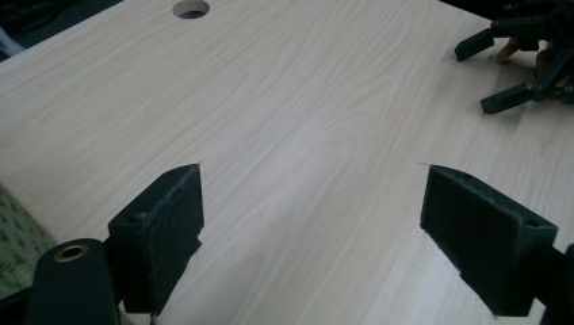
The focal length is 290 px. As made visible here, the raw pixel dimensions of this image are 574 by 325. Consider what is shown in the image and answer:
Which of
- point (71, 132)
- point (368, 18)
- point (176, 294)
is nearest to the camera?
point (176, 294)

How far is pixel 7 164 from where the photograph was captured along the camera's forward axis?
0.853 ft

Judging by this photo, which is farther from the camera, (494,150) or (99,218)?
(494,150)

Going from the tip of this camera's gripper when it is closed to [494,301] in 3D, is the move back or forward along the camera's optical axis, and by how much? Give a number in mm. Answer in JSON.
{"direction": "back", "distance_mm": 43}

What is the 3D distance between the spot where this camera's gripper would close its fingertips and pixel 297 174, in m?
0.15

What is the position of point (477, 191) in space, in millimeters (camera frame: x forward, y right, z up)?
(76, 49, -8)

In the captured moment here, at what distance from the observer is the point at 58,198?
246mm

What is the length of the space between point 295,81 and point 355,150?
0.355 ft

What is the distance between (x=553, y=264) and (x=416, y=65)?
34.2cm

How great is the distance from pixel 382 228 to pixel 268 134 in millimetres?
136

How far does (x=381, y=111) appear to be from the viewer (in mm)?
315

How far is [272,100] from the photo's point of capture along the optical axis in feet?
1.03

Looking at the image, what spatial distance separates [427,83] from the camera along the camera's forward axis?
13.49 inches

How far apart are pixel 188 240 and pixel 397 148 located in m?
0.25

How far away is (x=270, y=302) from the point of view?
0.21 m

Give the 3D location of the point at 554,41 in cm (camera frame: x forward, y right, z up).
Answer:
(30.5, 27.8, 12.7)

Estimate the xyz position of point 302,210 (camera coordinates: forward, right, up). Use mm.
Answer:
(250, 13, -41)

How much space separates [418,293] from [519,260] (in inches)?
7.08

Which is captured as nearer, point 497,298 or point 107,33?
point 497,298

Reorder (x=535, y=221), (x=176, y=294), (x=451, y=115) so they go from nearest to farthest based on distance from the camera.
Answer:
(x=535, y=221)
(x=176, y=294)
(x=451, y=115)

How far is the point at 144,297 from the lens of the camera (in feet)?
0.22

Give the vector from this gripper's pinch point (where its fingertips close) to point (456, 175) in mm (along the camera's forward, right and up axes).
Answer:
(-29, 40, 4)

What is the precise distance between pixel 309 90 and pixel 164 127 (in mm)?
157

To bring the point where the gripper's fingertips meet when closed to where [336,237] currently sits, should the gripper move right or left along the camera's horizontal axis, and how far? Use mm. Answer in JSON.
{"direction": "right", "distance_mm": 31}

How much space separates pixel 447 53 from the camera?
1.227ft

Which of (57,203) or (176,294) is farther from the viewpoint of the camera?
(57,203)

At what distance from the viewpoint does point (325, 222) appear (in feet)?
0.81
